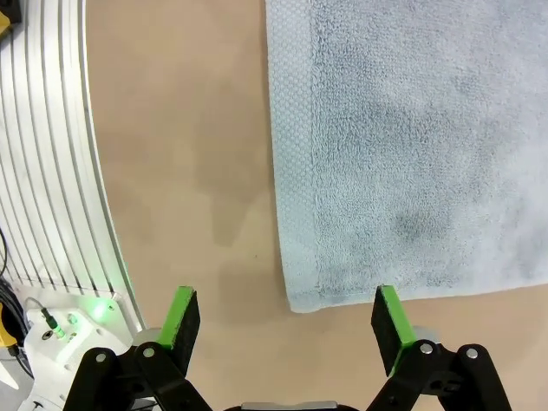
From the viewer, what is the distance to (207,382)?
217 mm

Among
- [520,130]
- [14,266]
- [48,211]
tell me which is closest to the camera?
[520,130]

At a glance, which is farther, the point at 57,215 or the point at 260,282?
the point at 57,215

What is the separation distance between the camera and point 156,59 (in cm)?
13.1

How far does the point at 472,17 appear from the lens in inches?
4.29

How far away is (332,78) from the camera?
0.129 meters

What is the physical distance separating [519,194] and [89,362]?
0.214m

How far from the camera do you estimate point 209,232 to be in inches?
6.43

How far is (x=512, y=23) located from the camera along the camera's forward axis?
105 mm

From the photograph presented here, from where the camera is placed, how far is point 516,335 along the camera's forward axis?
0.181m

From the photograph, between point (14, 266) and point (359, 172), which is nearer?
point (359, 172)

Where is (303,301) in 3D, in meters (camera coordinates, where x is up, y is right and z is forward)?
(-0.055, 0.017, 0.174)

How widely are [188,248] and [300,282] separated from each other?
6.4 cm

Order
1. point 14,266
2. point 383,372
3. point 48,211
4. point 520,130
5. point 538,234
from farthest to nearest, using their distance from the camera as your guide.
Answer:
point 14,266, point 48,211, point 383,372, point 538,234, point 520,130

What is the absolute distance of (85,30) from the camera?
0.125 meters

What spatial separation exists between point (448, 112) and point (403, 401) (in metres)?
0.124

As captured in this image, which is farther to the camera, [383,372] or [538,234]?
[383,372]

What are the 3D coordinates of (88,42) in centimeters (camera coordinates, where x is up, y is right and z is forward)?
(8.4, -9.5, 12.7)

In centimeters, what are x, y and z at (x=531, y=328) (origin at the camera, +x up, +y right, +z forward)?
(-9.7, 20.7, 17.7)

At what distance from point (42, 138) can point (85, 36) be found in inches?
9.45

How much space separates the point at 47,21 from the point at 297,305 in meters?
0.382

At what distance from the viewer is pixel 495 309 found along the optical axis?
171mm

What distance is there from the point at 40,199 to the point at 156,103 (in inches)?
12.13
